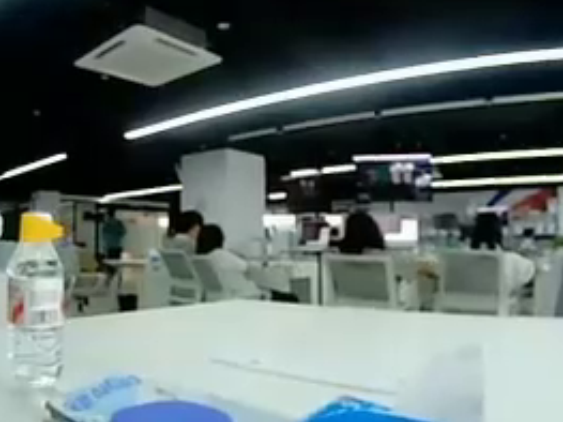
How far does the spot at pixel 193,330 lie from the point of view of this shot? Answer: approx. 82cm
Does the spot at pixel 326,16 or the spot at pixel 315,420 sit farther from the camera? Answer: the spot at pixel 326,16
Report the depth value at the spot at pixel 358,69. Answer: approx. 488cm
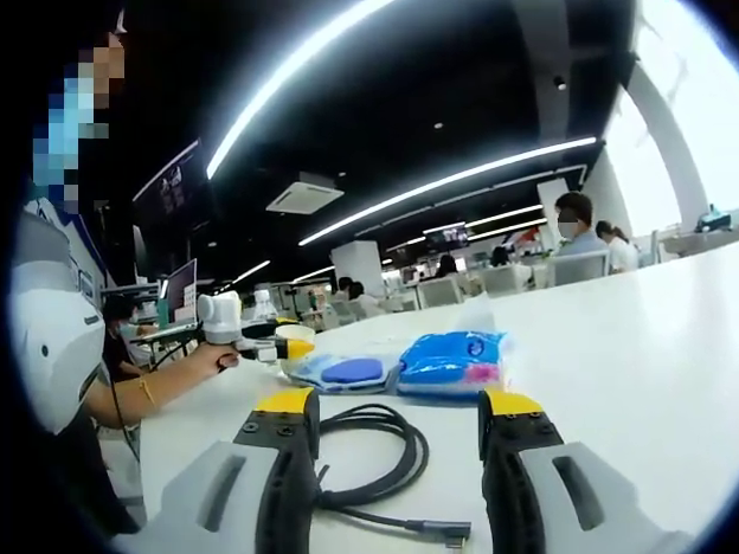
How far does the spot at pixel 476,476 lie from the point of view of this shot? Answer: approx. 11cm
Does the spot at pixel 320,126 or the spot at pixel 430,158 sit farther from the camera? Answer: the spot at pixel 430,158
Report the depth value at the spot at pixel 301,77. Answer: approx. 188cm
